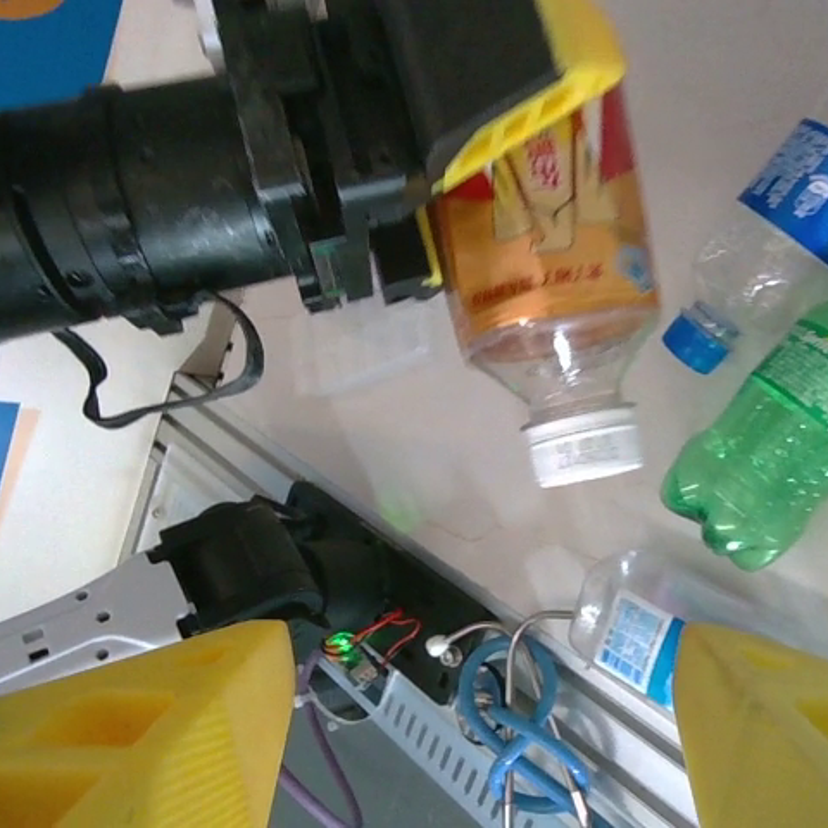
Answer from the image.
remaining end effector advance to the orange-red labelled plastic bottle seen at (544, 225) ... 102 mm
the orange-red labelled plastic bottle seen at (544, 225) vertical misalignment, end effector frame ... up: 39 mm
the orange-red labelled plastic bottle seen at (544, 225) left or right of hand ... right
